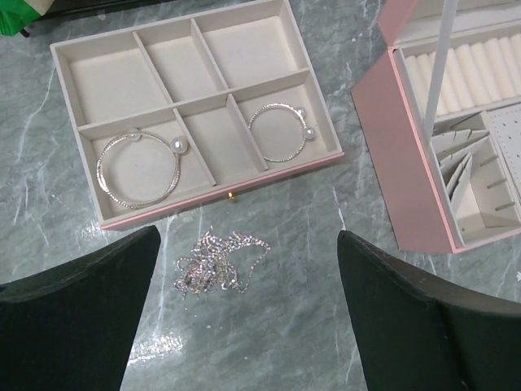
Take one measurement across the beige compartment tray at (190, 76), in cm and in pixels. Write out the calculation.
Physical span ≈ 21.8 cm
Opposite edges: (77, 139), (314, 73)
Apparent span = √((314 - 77)² + (139 - 73)²) = 246 px
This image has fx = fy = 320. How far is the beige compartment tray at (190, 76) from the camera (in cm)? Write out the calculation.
Distance from the camera = focal length · physical span / apparent span = 320 · 21.8 / 246 = 28.4 cm
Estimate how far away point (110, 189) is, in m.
0.286
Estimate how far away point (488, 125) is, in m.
0.260
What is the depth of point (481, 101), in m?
0.269
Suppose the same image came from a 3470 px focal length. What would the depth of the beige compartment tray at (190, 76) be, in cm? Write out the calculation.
Distance from the camera = focal length · physical span / apparent span = 3470 · 21.8 / 246 = 307.5 cm
